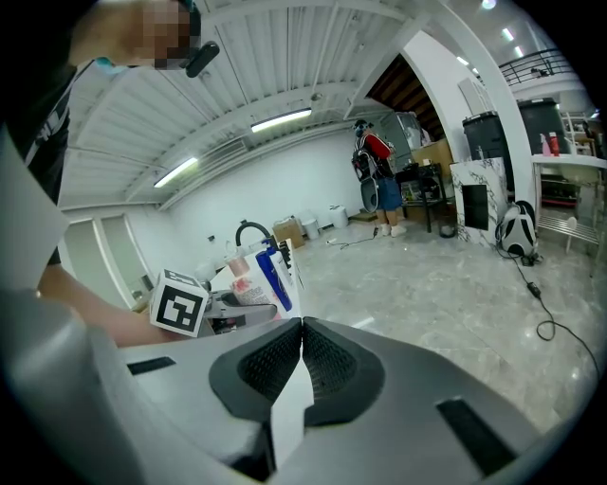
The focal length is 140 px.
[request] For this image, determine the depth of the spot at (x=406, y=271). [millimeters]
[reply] approximately 1152 mm
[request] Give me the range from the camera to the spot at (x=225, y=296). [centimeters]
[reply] approximately 23.8 cm
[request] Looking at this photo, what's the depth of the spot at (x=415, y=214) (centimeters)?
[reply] approximately 212.0 cm
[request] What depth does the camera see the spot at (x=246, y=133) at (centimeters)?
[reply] approximately 249.7 cm
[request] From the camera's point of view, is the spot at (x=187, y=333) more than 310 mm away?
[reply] no
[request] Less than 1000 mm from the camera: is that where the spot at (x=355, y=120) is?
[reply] no
